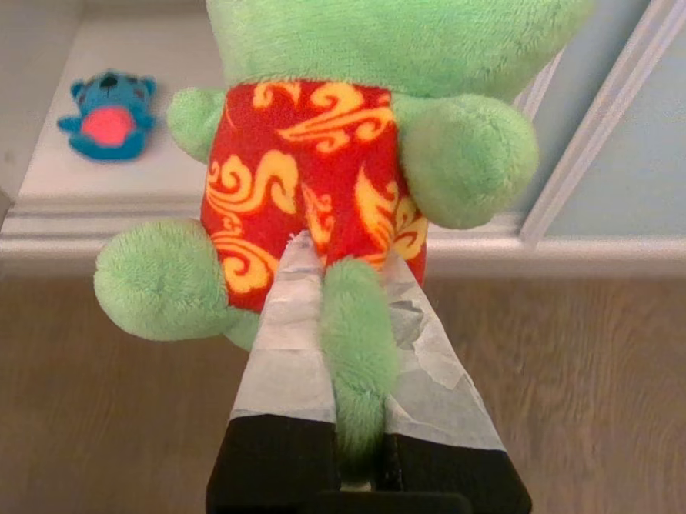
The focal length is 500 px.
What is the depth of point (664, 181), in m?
0.57
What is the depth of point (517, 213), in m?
0.69
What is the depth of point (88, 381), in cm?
76.4
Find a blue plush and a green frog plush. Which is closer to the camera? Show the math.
Blue plush: pixel (109, 129), depth ≈ 78.3 cm
Green frog plush: pixel (363, 141), depth ≈ 13.0 cm
Comparison: 13.0 < 78.3
Closer to the camera: green frog plush
